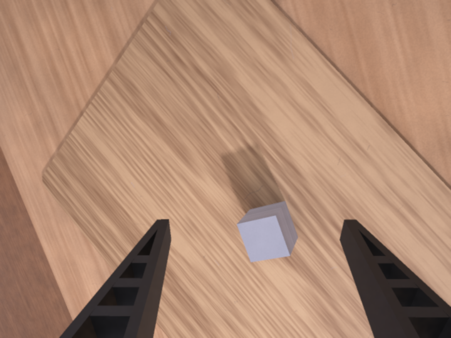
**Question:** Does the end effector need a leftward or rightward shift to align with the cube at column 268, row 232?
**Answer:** Right

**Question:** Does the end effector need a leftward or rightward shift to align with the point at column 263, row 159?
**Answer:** Right

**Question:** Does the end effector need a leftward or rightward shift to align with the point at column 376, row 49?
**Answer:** Right

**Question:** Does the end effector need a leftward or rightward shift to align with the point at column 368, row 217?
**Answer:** Right

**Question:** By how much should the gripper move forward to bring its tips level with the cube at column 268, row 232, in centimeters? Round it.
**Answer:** Approximately 4 cm

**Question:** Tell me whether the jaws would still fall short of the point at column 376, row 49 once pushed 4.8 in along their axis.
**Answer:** No

